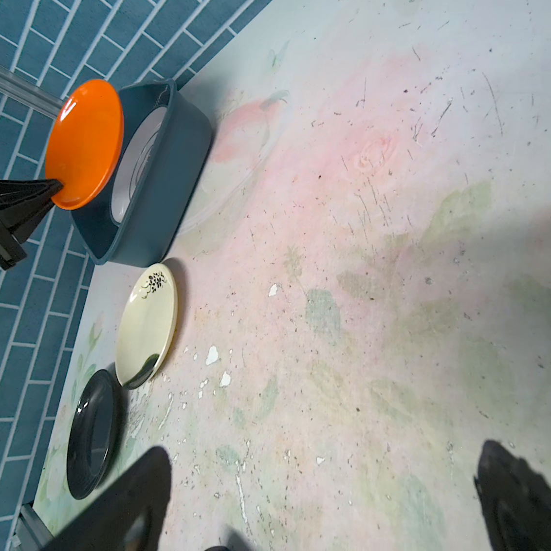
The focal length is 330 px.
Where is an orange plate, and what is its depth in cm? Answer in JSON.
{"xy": [84, 146], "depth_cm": 39.9}
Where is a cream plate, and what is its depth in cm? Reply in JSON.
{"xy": [149, 316], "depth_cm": 45.3}
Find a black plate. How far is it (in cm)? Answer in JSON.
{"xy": [94, 430], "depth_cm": 45.8}
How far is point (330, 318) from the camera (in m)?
0.25
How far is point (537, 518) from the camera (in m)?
0.07
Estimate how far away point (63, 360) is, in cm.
68.1
